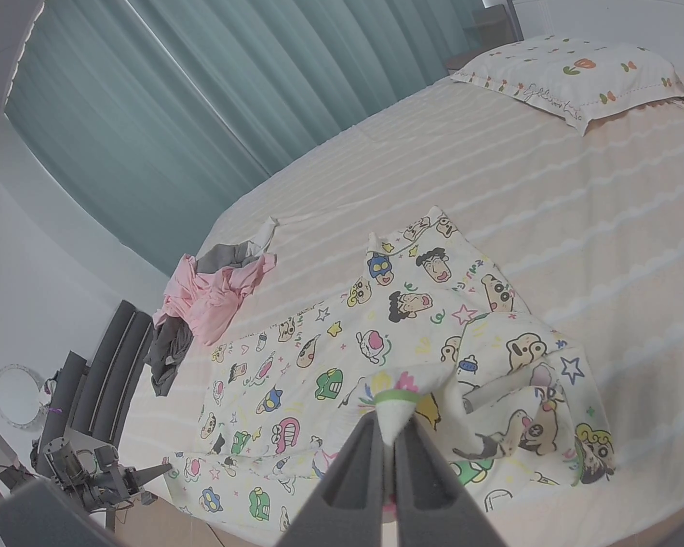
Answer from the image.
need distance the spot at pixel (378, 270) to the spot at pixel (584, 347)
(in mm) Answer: about 280 mm
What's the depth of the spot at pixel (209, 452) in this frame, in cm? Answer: about 35.0 cm
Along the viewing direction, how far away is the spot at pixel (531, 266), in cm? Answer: about 24.5 cm
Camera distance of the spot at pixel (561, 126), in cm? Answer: about 33.7 cm
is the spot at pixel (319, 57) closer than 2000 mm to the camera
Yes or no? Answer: yes
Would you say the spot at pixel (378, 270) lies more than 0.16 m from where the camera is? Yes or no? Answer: yes
